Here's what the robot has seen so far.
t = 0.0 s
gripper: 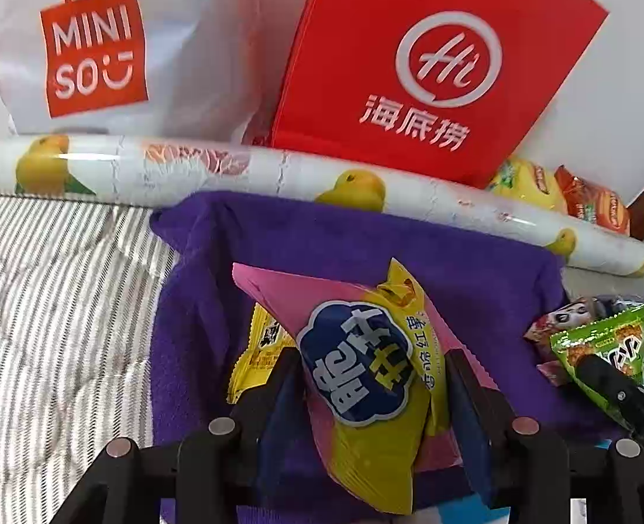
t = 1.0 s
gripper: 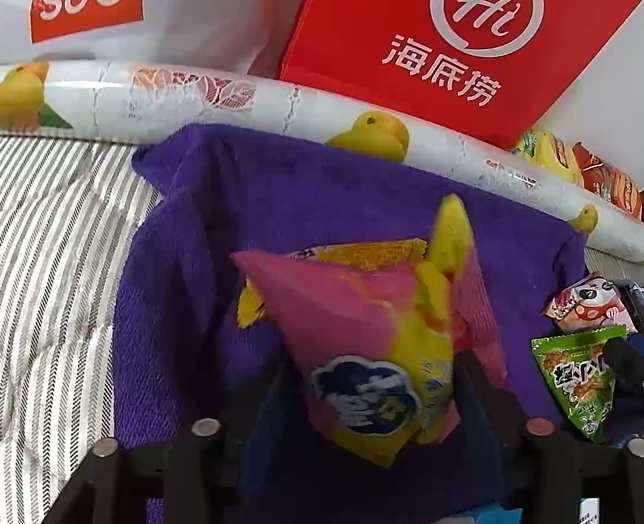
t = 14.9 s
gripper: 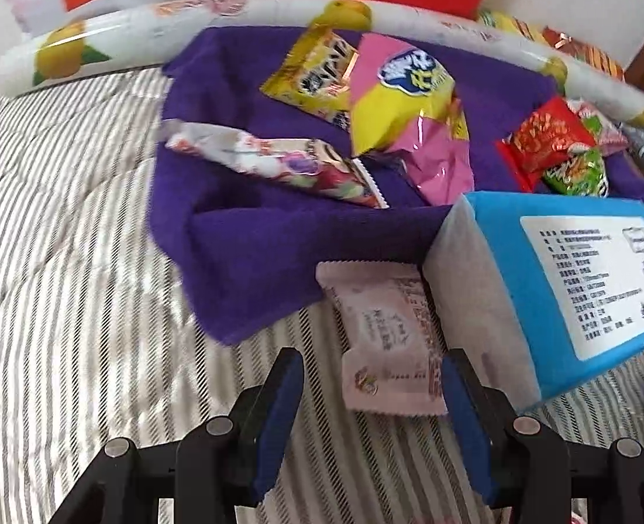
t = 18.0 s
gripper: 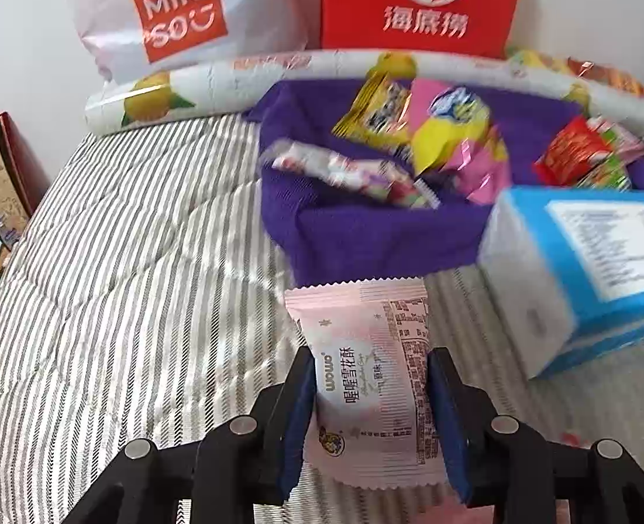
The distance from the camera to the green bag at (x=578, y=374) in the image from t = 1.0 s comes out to 191mm.
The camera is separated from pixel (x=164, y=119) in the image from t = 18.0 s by 330mm.
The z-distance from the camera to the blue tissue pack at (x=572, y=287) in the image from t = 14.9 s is 114mm.
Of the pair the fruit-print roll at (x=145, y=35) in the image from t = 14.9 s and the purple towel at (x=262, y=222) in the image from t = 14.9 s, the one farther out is the fruit-print roll.
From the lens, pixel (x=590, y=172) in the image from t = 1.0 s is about 389mm away.
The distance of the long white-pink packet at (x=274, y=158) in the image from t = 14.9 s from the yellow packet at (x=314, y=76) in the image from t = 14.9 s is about 92mm.
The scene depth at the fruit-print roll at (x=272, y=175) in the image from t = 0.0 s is 247mm.
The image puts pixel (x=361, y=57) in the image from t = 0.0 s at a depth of 235mm.
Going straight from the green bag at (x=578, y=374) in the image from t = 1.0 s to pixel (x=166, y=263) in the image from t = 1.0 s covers 254mm.
